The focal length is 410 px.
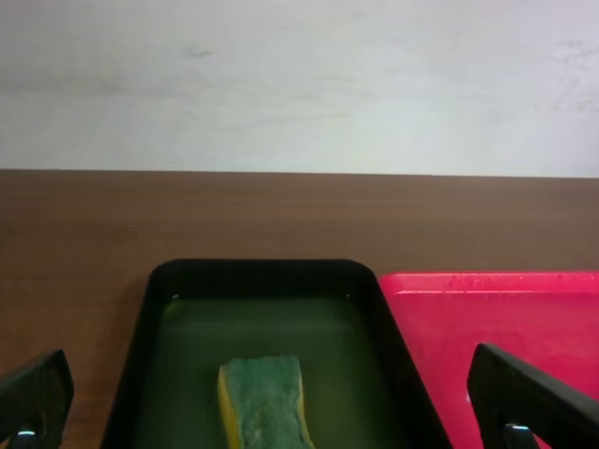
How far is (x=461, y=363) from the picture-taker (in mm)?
328

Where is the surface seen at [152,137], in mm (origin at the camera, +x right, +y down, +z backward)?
(-217, -128, -584)

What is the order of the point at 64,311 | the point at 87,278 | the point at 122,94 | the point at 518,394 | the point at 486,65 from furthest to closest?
the point at 486,65
the point at 122,94
the point at 87,278
the point at 64,311
the point at 518,394

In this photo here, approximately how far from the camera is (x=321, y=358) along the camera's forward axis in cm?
31.5

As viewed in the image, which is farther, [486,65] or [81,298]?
[486,65]

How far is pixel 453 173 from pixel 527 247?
212 millimetres

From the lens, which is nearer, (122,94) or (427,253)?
(427,253)

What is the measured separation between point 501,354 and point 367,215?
45.7 cm

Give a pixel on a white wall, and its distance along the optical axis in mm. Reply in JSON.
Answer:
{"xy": [272, 75], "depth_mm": 565}

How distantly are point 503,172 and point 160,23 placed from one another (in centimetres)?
57.6

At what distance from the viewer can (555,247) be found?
507mm

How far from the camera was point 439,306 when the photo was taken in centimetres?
38.7

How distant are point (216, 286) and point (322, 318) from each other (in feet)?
0.319

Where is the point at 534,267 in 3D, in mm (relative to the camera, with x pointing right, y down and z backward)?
(260, 48, -464)

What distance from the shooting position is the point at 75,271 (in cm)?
38.4

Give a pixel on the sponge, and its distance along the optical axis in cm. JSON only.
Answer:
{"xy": [266, 399], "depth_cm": 24.9}

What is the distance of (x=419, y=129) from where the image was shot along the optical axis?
2.080 feet

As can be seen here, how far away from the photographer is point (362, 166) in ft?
2.140

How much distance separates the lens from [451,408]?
291 millimetres
